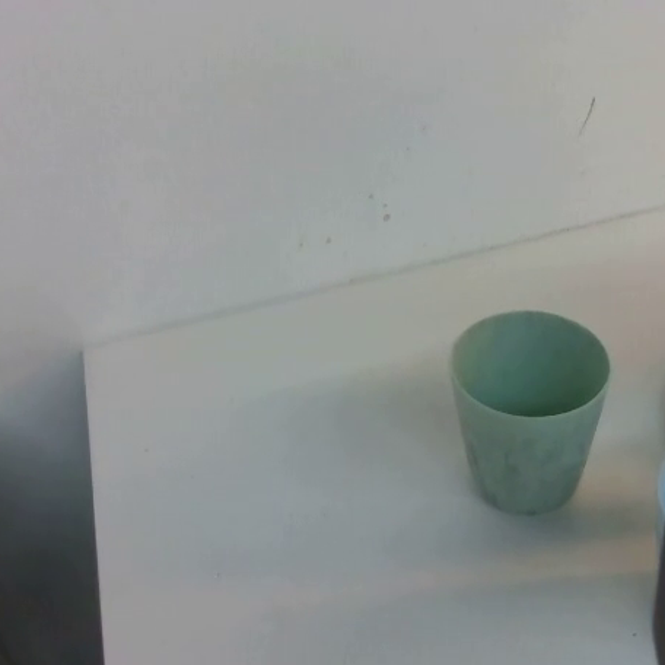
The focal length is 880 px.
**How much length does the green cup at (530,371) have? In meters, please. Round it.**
That's around 0.11 meters.

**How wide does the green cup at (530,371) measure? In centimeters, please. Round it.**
Around 7 centimeters across.

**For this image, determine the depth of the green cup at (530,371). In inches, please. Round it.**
Maybe 19 inches.

